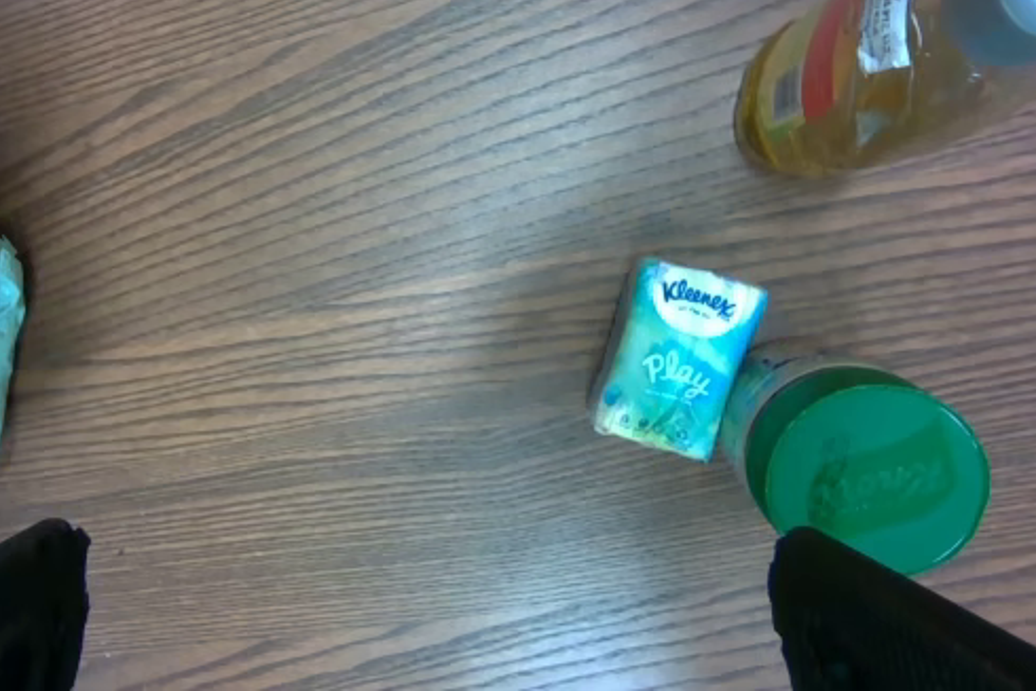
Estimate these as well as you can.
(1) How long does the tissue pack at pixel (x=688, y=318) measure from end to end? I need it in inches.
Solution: 2.9 in
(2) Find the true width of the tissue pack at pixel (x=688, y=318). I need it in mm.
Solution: 50 mm
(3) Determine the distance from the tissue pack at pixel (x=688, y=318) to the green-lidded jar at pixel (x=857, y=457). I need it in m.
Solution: 0.076 m
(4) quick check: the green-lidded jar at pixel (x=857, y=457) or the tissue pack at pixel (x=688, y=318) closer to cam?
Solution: the green-lidded jar
